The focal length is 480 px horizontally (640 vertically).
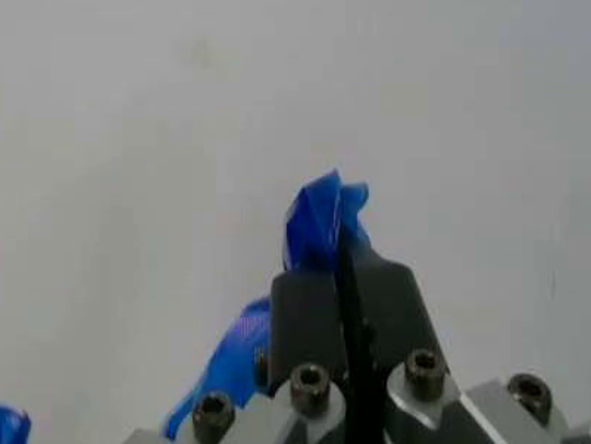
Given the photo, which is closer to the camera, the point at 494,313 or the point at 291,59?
the point at 494,313

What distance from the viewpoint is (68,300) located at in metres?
0.633

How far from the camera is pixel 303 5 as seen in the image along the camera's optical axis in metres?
0.626

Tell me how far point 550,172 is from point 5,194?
0.715 m

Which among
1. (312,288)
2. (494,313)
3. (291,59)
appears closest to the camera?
(312,288)

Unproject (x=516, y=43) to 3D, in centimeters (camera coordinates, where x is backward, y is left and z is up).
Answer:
(-55.7, -25.1, 15.2)

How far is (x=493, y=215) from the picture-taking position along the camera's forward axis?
1.748 feet

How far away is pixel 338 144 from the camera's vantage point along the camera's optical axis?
58.6 centimetres

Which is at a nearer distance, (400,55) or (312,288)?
(312,288)

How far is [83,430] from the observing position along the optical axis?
23.58 inches

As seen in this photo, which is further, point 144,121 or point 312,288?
point 144,121

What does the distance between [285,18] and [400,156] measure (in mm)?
204

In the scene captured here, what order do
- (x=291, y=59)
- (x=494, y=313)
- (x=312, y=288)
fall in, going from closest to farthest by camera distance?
(x=312, y=288), (x=494, y=313), (x=291, y=59)

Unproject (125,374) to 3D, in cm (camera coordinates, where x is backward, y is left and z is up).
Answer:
(-59.9, 21.6, -14.5)

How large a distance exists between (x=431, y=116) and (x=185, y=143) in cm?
30.9

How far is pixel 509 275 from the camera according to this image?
0.518 meters

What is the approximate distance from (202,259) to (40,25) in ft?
1.272

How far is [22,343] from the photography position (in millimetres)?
639

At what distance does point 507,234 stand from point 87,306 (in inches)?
20.55

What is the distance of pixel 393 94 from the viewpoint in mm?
580

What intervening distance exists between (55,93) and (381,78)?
46.5cm

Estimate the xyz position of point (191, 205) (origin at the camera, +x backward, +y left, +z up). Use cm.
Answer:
(-61.6, 13.4, 1.6)

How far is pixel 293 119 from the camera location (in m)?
0.604
